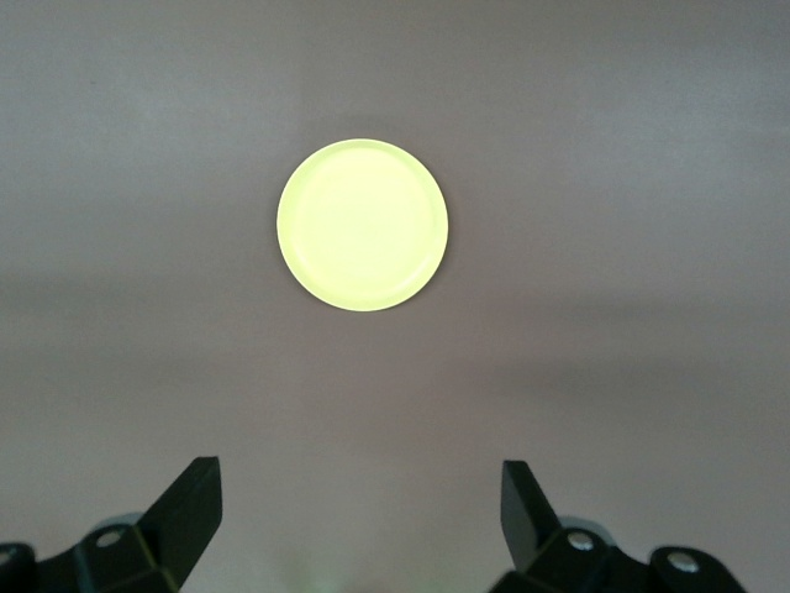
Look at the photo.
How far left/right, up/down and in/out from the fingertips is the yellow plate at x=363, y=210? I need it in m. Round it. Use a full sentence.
From the current fingertip position, the yellow plate is reached by moving 0.02 meters to the left, 0.11 meters up and 0.37 meters forward.
